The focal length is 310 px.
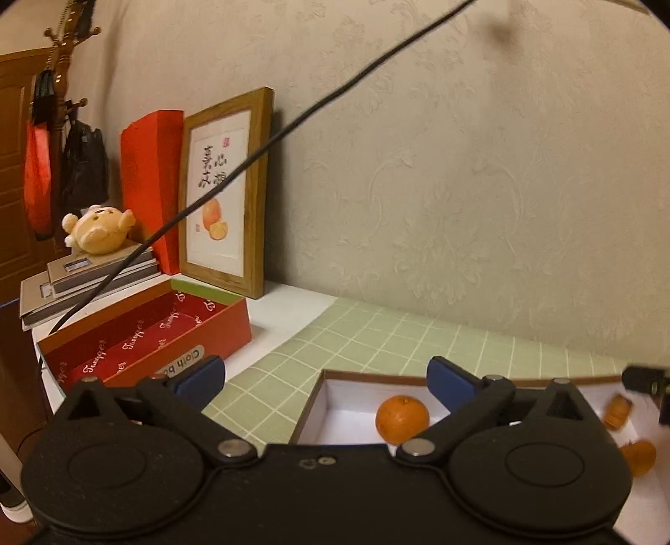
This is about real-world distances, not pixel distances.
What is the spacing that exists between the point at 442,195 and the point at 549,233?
5.92 inches

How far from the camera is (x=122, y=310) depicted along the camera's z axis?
0.374 metres

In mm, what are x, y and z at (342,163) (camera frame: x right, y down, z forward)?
(20, -178, 442)

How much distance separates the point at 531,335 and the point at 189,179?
2.191 feet

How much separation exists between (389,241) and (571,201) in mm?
264

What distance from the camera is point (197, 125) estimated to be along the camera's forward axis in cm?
53.6

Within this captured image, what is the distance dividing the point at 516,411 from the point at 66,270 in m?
0.755

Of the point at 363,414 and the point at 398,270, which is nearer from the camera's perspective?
the point at 363,414

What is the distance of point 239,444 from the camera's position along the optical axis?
6.1cm

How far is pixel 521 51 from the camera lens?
248 millimetres

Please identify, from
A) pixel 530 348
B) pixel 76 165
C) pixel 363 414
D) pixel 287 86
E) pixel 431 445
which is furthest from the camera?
pixel 76 165

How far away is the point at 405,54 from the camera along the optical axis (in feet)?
1.084

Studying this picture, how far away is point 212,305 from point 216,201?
0.222 metres

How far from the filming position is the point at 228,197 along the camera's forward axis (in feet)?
1.654

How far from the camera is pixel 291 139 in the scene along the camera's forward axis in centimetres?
47.4

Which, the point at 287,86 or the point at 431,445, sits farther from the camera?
the point at 287,86

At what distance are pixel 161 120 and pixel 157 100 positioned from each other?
0.234 meters

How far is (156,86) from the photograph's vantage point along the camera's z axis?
2.100 ft

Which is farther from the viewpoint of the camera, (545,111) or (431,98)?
(431,98)

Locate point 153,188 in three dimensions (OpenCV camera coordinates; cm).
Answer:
(-38.0, -20.4, 57.9)

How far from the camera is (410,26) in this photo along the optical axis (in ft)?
1.010

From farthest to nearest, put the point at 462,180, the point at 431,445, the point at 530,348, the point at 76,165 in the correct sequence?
the point at 76,165
the point at 462,180
the point at 530,348
the point at 431,445

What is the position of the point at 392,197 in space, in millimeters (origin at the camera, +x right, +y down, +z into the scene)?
(88, -119, 418)
